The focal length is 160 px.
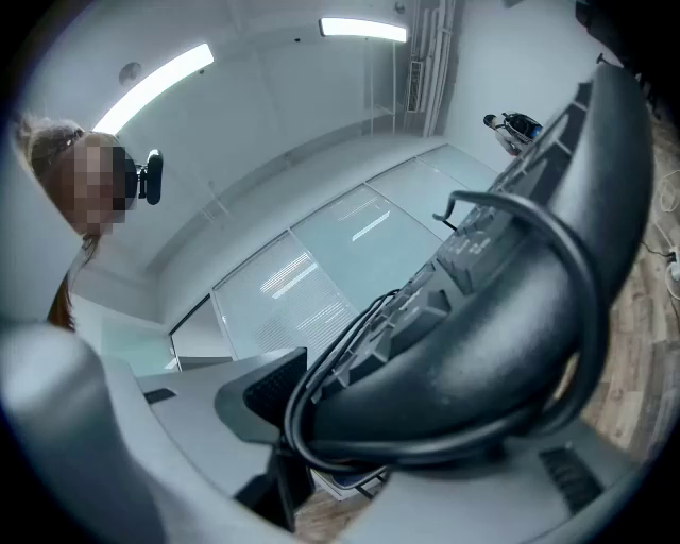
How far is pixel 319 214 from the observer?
1.117 meters

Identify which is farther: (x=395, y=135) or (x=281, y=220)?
(x=395, y=135)

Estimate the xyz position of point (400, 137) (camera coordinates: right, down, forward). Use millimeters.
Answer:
(824, -1942, 1877)

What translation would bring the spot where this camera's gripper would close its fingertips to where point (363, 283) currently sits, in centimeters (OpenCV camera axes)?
(12.8, 2.3, 84.0)

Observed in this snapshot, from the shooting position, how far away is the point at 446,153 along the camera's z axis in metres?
1.861

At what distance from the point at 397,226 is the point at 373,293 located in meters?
0.558

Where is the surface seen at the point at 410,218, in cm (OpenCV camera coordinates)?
(53.2, -41.4, 118.6)

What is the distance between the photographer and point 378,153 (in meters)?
1.572

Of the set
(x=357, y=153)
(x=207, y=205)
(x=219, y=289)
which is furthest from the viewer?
(x=357, y=153)

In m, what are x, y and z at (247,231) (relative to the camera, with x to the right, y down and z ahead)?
(-0.675, -0.275, 1.008)

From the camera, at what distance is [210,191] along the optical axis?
1.121 meters

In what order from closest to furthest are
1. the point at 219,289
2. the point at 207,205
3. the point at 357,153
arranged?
the point at 219,289, the point at 207,205, the point at 357,153

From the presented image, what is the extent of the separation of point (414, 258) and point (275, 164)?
149.8 cm

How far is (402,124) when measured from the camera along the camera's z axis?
2.129 m

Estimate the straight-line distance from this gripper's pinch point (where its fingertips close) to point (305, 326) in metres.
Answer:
0.759

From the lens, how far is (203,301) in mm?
818

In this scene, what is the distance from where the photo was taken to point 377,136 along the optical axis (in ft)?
5.881

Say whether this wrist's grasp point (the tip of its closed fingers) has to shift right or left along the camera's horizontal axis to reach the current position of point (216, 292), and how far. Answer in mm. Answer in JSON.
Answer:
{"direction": "left", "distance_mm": 765}

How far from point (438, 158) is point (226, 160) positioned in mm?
2474

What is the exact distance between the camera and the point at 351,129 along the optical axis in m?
1.802

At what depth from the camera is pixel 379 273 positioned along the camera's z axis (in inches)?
38.64

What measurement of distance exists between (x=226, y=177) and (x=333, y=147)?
1164mm

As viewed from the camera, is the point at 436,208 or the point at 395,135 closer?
the point at 436,208

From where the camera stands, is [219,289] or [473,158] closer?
[219,289]

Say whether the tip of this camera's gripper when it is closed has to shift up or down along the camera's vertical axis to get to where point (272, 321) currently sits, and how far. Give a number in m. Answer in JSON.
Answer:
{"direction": "down", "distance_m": 0.219}

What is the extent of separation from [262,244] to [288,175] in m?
0.742

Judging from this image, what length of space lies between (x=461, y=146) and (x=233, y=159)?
319.0 centimetres
